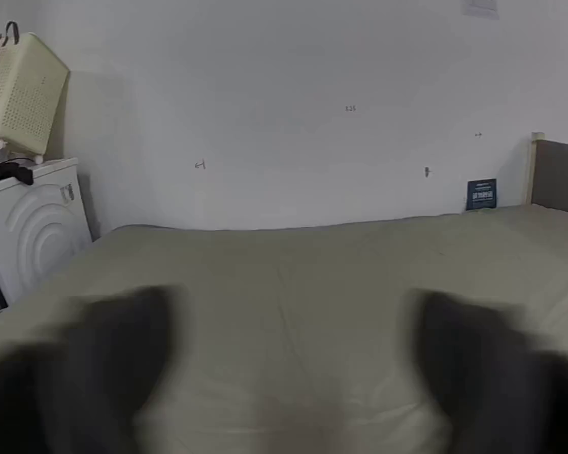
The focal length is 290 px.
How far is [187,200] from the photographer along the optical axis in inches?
48.46

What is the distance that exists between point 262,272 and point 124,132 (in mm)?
904

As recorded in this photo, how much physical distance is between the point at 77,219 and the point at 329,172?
114.0 cm

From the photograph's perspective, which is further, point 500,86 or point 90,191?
point 90,191

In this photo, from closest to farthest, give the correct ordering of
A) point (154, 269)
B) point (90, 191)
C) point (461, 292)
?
point (461, 292) < point (154, 269) < point (90, 191)

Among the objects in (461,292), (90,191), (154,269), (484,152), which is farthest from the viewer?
(90,191)

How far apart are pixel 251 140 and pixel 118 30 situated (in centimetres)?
83.3

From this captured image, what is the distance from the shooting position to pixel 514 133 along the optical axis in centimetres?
102.3

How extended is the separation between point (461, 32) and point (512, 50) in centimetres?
30.9

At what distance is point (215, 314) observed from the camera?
0.665 metres

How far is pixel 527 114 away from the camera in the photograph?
3.223 ft

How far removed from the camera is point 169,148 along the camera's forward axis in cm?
115.0

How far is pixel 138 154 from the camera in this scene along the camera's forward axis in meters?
1.169

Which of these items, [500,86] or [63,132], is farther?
[63,132]

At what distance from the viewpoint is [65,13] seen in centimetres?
90.7

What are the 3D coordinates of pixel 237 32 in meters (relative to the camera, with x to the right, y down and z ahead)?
(-0.198, -0.761, 0.953)

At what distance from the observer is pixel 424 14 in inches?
34.15

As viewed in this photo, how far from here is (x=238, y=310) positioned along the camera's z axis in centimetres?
68.1

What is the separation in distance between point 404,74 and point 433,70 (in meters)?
0.138

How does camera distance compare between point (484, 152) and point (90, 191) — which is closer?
point (484, 152)

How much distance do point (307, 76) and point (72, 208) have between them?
1.164m

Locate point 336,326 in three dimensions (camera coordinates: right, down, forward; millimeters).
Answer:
(109, 220, 602)

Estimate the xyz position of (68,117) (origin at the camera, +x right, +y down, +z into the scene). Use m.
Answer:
(-1.106, -0.489, 1.121)
